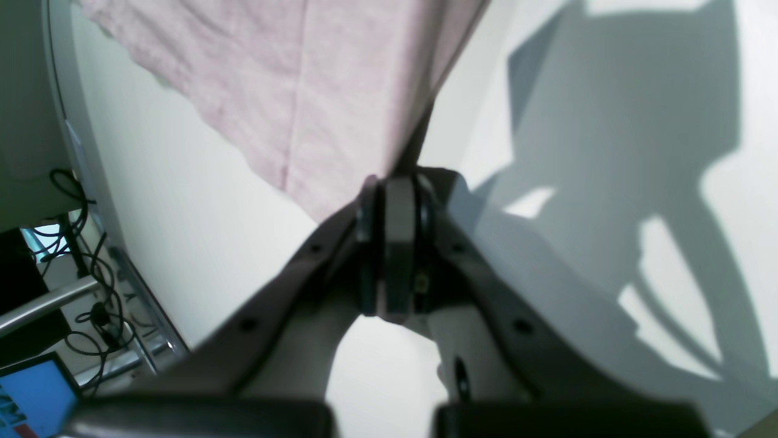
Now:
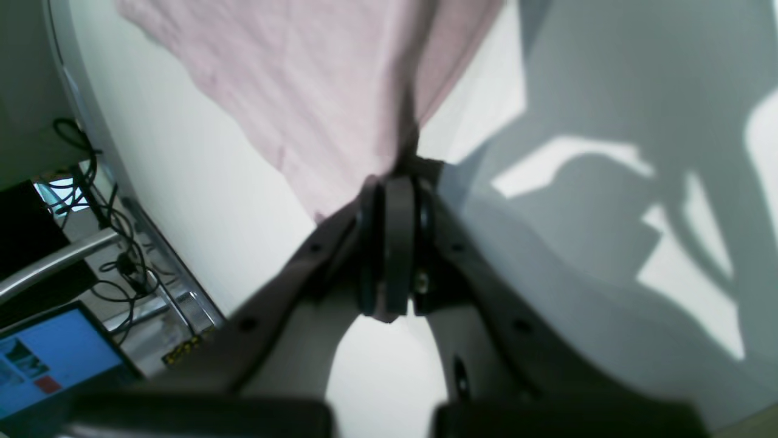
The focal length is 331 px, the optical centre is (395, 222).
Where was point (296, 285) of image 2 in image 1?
on the gripper
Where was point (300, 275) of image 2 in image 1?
on the gripper
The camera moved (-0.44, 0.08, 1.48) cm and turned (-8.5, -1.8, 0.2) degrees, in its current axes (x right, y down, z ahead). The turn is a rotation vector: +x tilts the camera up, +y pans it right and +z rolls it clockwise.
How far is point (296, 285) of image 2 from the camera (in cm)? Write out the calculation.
Match in image 1: it moves with the camera, so can't triangulate
Estimated depth ≈ 7.2 cm
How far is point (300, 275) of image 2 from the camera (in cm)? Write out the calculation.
Match in image 1: it moves with the camera, so can't triangulate
Estimated depth ≈ 7.5 cm
